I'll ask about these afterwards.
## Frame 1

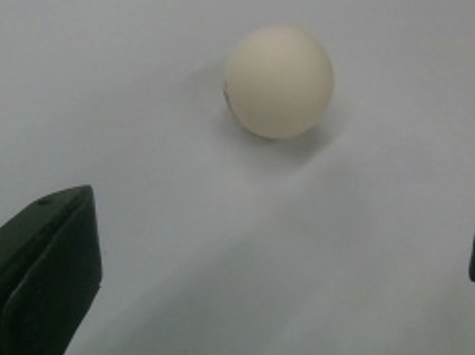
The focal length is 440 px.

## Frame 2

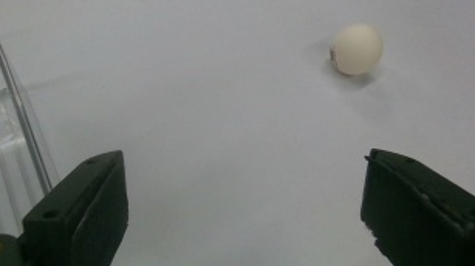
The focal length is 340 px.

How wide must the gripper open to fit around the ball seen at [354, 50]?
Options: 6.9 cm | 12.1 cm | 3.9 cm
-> 3.9 cm
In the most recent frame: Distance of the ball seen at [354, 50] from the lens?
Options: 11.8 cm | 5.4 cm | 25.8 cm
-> 25.8 cm
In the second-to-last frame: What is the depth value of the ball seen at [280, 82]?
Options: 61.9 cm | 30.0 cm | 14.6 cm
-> 14.6 cm
